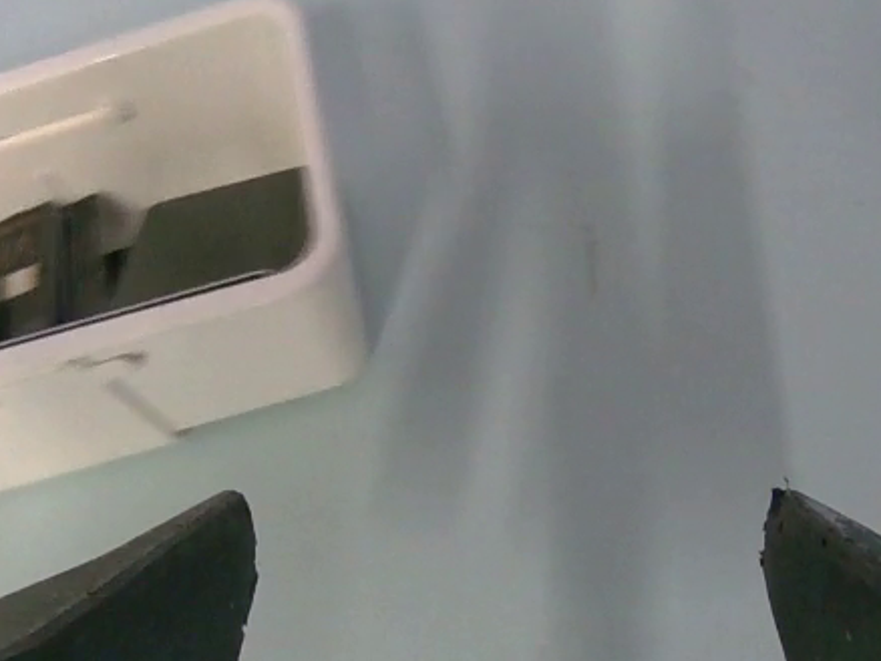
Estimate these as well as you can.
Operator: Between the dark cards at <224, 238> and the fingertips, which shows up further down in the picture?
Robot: The fingertips.
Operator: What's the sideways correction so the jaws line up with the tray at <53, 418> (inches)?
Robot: 5 to the left
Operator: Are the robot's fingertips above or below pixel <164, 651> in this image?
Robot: Above.
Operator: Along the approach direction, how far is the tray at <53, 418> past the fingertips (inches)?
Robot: 2
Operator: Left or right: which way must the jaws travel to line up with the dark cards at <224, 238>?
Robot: left
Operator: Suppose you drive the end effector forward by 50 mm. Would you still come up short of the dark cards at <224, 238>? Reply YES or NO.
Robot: YES.
